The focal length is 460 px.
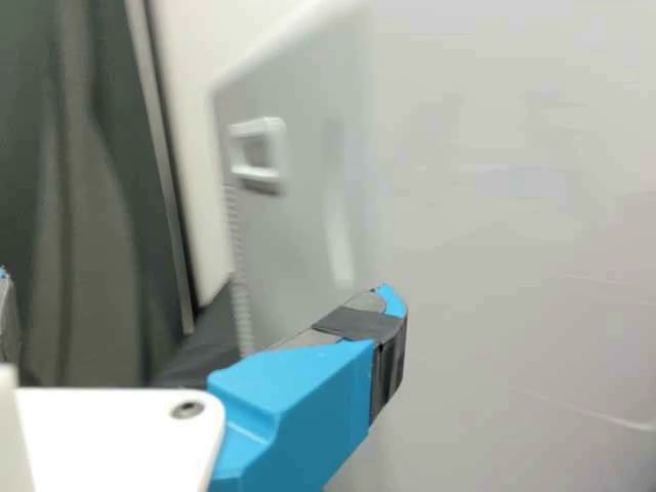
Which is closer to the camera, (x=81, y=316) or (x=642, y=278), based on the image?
(x=642, y=278)

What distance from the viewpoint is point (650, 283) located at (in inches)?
11.70

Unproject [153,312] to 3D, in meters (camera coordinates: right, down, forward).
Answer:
(-0.587, 0.220, 1.571)

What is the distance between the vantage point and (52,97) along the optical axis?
138.1 centimetres

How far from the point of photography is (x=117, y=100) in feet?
4.82

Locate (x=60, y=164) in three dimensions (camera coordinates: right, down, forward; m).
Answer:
(-0.798, -0.251, 1.401)

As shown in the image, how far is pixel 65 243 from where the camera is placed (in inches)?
55.96

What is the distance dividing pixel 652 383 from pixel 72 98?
1566 millimetres

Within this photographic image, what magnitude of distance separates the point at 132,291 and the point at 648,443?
4.843 ft

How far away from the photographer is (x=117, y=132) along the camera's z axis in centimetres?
147.7

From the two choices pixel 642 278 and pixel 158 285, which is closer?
pixel 642 278

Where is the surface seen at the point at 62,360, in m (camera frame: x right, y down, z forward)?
(-0.819, 0.350, 1.445)

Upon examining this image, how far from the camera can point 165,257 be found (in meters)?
1.58

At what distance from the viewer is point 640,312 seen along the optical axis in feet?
0.99

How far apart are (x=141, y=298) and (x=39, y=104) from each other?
0.66 m

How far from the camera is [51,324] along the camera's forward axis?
1422mm

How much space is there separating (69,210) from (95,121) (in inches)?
11.38

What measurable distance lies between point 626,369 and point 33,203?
1.51 metres

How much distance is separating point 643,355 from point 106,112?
1.54 metres

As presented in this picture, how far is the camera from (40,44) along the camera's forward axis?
1.36 meters
